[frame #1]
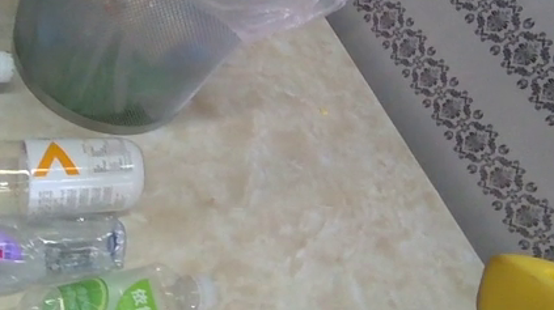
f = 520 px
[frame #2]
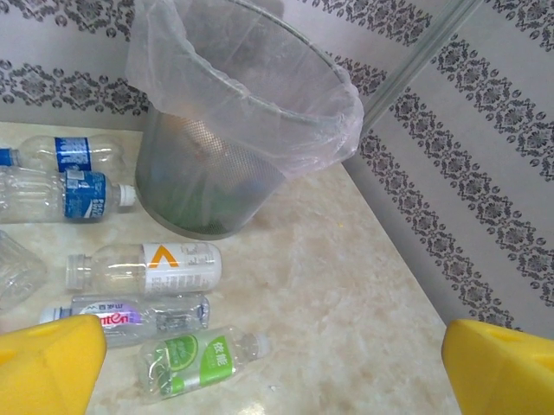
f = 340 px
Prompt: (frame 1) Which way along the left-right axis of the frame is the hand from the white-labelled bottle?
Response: right

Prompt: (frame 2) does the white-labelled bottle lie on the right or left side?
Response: left

